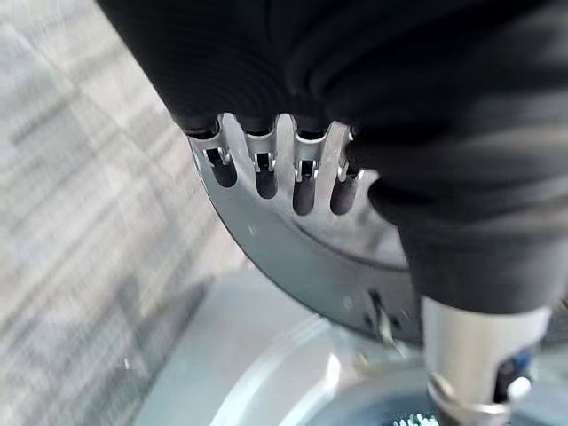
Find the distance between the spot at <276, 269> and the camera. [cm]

28.5 centimeters, roughly.

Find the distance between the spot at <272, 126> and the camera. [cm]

12.4 centimeters, roughly.

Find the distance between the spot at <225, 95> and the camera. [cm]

7.6 centimeters, roughly.

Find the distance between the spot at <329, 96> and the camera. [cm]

6.1 centimeters, roughly.

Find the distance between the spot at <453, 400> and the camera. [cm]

7.8 centimeters, roughly.

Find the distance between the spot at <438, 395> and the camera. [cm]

8.1 centimeters, roughly.

